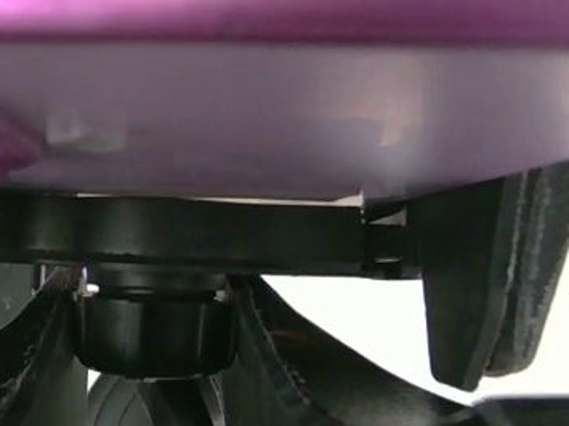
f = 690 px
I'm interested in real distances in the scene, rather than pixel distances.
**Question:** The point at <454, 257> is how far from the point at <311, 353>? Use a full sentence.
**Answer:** The vector from the point at <311, 353> to the point at <454, 257> has a length of 2.5cm.

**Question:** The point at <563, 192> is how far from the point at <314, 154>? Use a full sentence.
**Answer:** The vector from the point at <314, 154> to the point at <563, 192> has a length of 3.4cm.

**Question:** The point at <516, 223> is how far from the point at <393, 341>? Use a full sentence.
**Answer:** The vector from the point at <393, 341> to the point at <516, 223> has a length of 23.8cm.

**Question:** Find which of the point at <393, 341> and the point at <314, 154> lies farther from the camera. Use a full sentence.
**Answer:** Between the point at <393, 341> and the point at <314, 154>, the object deeper in the scene is the point at <393, 341>.

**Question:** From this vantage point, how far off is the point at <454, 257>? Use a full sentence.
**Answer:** Seen from the camera, the point at <454, 257> lies at a depth of 10.6cm.

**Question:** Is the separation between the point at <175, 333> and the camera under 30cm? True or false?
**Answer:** True

